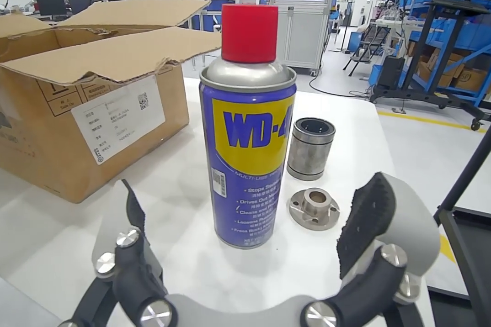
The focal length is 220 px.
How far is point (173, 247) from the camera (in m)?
0.216
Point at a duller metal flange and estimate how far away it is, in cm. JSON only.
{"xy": [314, 207], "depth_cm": 23.0}
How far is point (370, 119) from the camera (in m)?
0.446
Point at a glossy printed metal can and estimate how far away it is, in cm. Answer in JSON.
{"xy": [246, 155], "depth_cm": 14.6}
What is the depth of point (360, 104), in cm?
50.7
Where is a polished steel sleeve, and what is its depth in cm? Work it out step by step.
Location: (311, 147)
Edges: (302, 180), (316, 118)
Apparent span = √((316 − 302)² + (180 − 118)²) = 64 px
Physical span ≈ 8.5 cm
Distance = focal length × physical span / apparent span = 220 × 8.5 / 64 = 29.2 cm
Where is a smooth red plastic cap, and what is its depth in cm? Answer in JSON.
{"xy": [250, 32], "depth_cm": 11.2}
